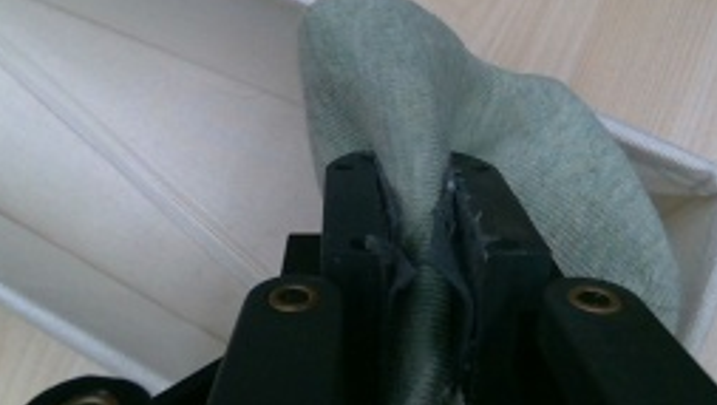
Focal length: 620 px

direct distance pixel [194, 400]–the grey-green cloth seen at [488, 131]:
8.8 centimeters
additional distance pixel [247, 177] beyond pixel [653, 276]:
14.2 centimeters
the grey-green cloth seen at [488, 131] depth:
13.4 centimeters
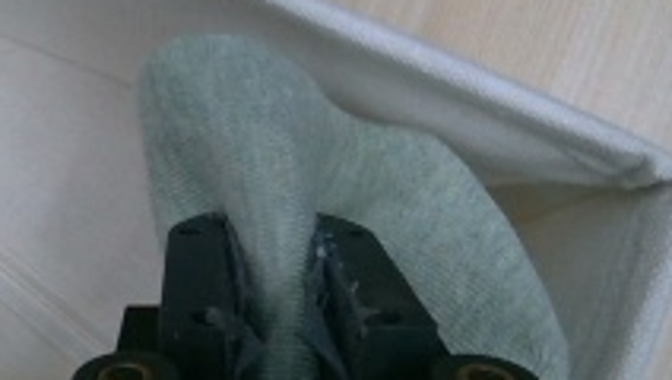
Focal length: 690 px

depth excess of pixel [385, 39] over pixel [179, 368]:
4.0 centimeters
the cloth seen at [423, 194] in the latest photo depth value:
13.3 centimeters
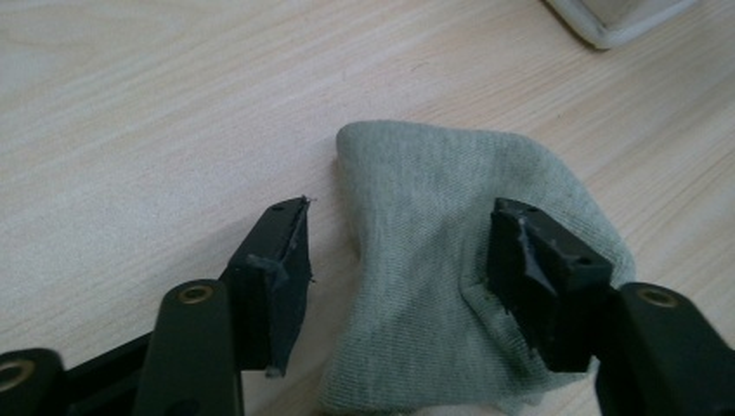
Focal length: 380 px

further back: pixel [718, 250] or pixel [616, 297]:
pixel [718, 250]
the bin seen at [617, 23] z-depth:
15.8 centimeters
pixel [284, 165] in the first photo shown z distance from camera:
25.0 centimeters
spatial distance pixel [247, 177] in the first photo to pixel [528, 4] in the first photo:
14.3 centimeters
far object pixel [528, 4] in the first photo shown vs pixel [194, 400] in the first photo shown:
pixel [528, 4] in the first photo shown
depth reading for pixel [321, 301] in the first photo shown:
7.2 centimeters
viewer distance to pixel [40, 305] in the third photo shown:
10.0 centimeters
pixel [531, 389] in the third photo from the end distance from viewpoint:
7.9 centimeters
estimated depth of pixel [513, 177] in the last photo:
10.2 centimeters
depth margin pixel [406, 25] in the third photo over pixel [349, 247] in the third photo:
3.5 centimeters
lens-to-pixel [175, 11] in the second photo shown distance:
12.3 centimeters
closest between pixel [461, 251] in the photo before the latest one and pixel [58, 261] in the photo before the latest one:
pixel [461, 251] in the photo before the latest one
